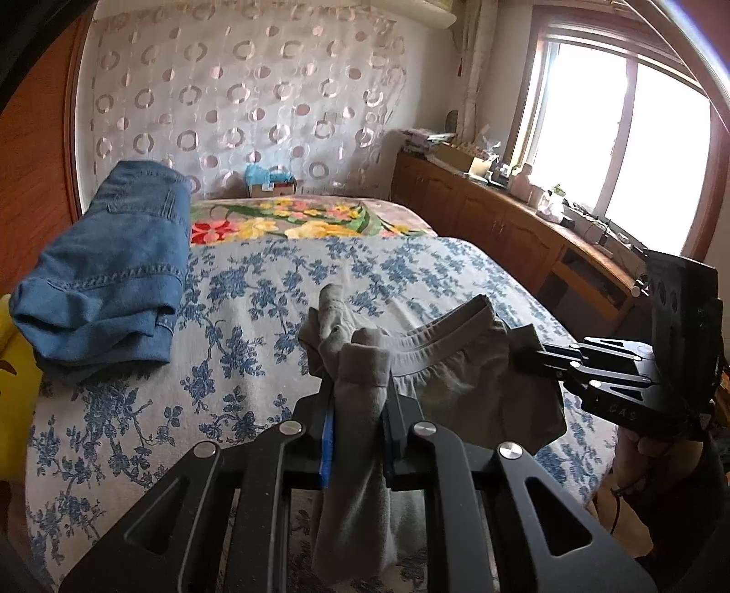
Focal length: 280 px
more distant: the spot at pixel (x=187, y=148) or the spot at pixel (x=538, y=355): the spot at pixel (x=187, y=148)
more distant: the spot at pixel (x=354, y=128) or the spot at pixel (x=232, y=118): the spot at pixel (x=354, y=128)
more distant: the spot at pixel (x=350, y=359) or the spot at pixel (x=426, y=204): the spot at pixel (x=426, y=204)
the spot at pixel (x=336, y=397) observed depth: 9 cm
